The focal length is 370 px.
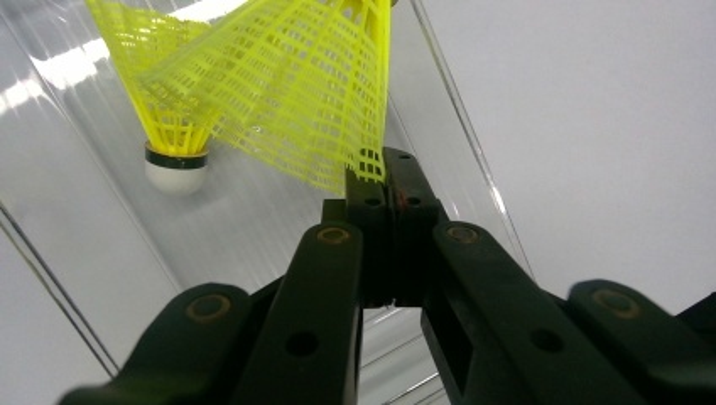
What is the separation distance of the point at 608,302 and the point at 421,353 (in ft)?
0.62

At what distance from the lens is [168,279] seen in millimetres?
198

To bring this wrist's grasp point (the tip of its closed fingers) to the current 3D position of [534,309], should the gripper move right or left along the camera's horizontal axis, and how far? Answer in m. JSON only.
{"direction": "right", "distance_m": 0.024}

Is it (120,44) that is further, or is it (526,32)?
(526,32)

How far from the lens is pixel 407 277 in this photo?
90 mm

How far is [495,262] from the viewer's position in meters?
0.07

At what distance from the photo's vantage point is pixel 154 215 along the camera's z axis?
0.629 feet

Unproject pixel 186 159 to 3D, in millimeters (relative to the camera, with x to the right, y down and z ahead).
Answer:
(-76, -19, 162)

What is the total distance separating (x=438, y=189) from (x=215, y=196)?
126 millimetres

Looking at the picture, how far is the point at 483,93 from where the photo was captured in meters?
0.21

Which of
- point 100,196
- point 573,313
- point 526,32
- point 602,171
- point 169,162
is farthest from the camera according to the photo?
point 602,171

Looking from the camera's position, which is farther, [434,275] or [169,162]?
[169,162]

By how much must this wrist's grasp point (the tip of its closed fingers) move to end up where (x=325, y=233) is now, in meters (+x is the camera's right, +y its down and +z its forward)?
(-0.012, 0.011, -0.028)

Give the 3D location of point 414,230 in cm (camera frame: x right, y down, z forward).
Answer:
(1.3, 0.7, 8.7)

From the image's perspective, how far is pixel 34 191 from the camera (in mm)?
180

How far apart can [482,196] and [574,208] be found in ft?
0.22

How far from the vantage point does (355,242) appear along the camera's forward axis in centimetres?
7.8

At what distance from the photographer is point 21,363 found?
0.19 metres

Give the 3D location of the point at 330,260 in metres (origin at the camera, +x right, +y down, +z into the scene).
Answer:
(-0.006, 0.011, 0.072)

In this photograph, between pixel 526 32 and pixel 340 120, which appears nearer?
pixel 340 120

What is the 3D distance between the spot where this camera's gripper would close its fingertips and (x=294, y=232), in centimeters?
10.9

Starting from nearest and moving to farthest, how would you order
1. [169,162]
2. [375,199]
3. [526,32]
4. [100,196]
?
1. [375,199]
2. [169,162]
3. [100,196]
4. [526,32]

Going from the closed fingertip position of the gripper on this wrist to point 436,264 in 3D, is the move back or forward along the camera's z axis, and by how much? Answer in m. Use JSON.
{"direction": "back", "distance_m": 0.029}

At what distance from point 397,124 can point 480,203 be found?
7.1 cm

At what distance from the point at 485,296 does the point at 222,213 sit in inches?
6.54

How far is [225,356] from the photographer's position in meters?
0.05

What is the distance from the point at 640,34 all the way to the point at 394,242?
0.815 feet
